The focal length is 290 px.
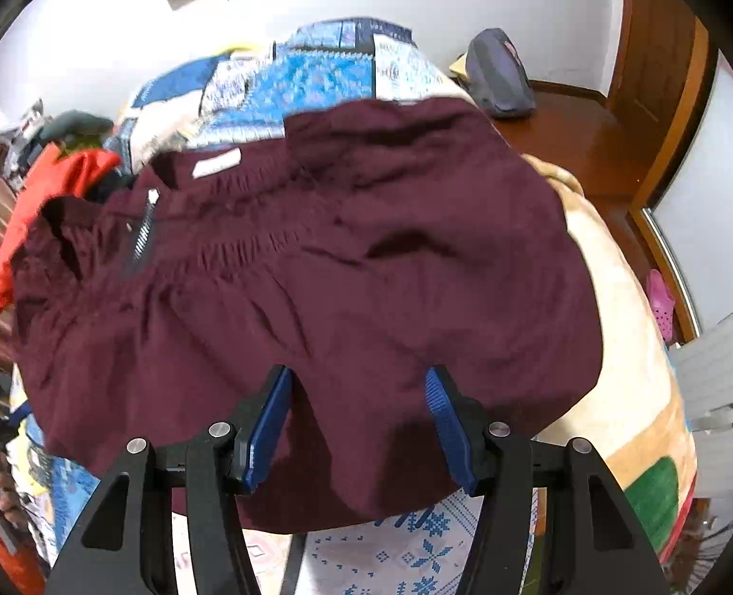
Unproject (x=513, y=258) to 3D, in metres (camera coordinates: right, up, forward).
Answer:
(0.070, 0.019, 0.128)

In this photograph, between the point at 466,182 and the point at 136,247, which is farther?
the point at 136,247

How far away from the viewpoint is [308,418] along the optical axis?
0.373ft

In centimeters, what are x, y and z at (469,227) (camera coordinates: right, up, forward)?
(5.0, 3.4, 13.5)

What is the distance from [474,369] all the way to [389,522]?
0.279 feet

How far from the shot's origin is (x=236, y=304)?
15.2 cm

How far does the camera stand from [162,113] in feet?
1.375

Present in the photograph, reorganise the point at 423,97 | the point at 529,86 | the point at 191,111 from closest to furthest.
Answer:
the point at 423,97
the point at 191,111
the point at 529,86

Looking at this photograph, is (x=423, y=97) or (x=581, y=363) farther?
(x=423, y=97)

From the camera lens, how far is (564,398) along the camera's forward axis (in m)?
0.105

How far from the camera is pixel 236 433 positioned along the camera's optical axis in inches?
2.71

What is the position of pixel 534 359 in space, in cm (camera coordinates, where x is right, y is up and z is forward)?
(7.3, -2.6, 11.1)

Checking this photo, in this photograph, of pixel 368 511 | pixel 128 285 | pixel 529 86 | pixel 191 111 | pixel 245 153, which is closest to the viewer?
pixel 368 511

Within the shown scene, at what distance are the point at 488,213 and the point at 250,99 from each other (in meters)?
0.448

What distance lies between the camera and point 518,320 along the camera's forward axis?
120 mm

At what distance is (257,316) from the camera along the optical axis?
0.476 feet

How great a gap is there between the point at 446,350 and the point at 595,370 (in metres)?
0.078

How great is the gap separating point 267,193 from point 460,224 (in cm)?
14.3

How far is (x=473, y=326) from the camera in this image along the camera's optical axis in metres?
0.125

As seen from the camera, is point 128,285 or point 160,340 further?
point 128,285

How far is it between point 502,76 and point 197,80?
3.788ft

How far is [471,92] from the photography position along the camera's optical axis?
1.012 m

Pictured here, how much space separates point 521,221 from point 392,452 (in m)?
0.123
